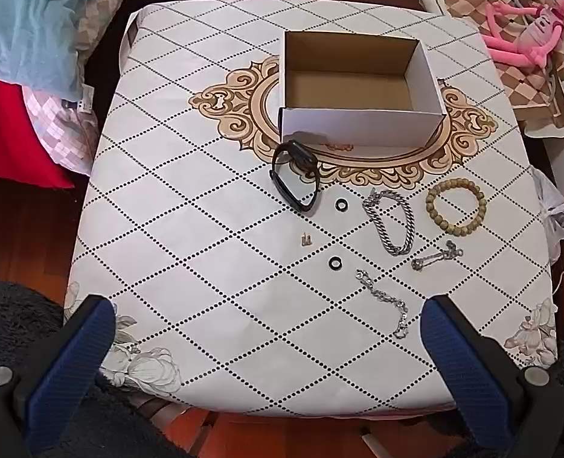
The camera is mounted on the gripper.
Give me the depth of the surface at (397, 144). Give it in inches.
16.6 inches.

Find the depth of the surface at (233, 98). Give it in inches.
17.5 inches.

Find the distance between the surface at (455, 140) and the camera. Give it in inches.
17.1 inches.

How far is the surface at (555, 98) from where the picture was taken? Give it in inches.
29.0 inches.

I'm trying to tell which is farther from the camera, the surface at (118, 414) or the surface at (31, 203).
The surface at (31, 203).

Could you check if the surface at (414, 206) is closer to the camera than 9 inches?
No.

